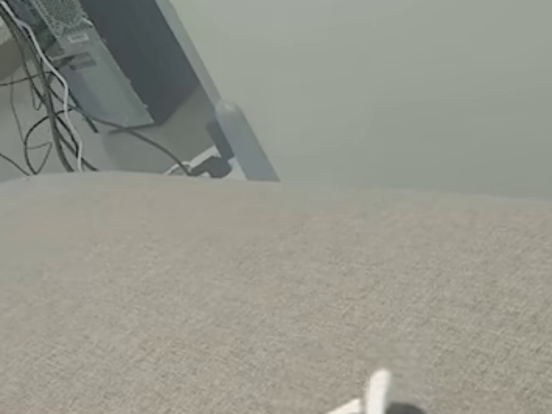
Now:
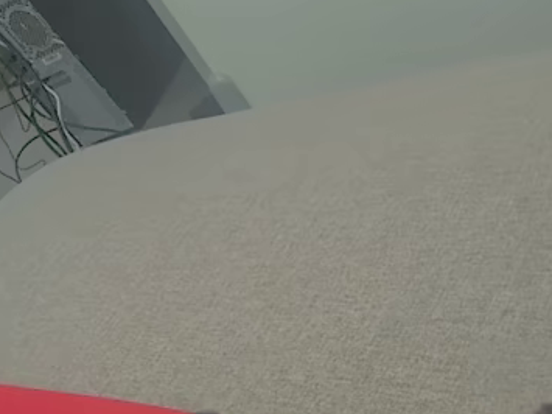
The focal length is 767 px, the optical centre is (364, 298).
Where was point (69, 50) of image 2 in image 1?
[96, 32]
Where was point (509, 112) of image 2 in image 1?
[502, 319]
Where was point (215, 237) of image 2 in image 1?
[99, 383]
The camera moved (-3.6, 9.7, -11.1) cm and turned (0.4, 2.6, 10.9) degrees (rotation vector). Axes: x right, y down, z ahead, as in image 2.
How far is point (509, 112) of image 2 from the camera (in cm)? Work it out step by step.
Match in image 1: (502, 319)
Lens distortion: small
Corrected for the turn = (502, 319) rotated by (-0.4, -2.6, -10.9) degrees = (469, 301)
Disparity in y = 301 - 112 = 189 px
Pixels from centre = 301 - 298 = 3 px
Depth = (focal length * move down - pixels from centre * move ahead) / disparity = (767 * 9.7 - 3 * (-11.1)) / 189 = (7439.9 - (-33.3)) / 189 = 7473.2 / 189 = 39.5 cm
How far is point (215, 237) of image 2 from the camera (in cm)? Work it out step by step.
Match in image 1: (99, 383)
Lens distortion: small
Corrected for the turn = (99, 383) rotated by (-0.4, -2.6, -10.9) degrees = (81, 443)
Disparity in y = 443 - 237 = 206 px
Pixels from centre = 443 - 298 = 145 px
Depth = (focal length * move down - pixels from centre * move ahead) / disparity = (767 * 9.7 - 145 * (-11.1)) / 206 = (7439.9 - (-1609.5)) / 206 = 9049.4 / 206 = 43.9 cm
